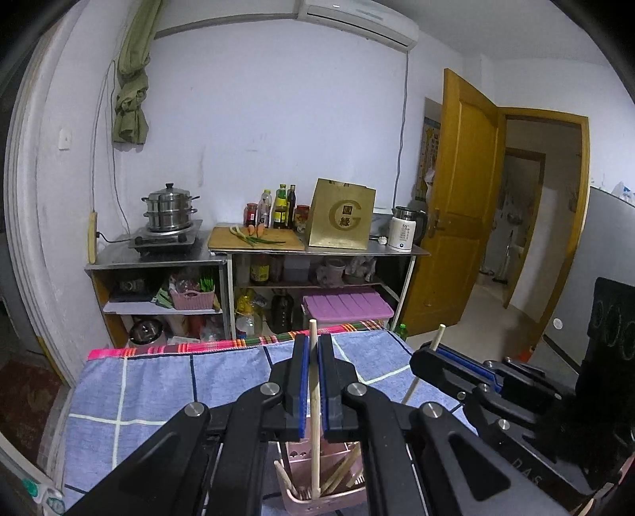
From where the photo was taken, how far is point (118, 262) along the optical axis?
845mm

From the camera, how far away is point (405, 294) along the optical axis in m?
1.552

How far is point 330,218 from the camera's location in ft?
3.634

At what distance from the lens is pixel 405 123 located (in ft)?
4.594

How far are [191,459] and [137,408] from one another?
0.423 meters

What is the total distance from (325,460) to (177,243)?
1.006 meters

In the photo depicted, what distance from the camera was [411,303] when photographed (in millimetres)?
1569

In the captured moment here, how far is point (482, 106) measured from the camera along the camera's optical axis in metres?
1.070

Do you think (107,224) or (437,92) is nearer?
(107,224)

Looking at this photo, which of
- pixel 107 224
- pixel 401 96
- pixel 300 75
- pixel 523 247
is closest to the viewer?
pixel 107 224

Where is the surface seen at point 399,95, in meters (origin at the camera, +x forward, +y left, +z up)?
(1.291, -0.599, 1.294)

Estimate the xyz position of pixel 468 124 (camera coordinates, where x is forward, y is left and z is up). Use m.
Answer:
(1.121, -1.005, 1.004)

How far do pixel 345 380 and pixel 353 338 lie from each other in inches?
20.31

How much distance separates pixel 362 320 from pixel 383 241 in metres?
0.470

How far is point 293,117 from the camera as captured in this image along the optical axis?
4.033 feet

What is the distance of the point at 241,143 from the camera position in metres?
1.220

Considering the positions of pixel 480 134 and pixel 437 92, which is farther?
pixel 437 92

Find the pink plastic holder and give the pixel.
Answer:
[318,502]
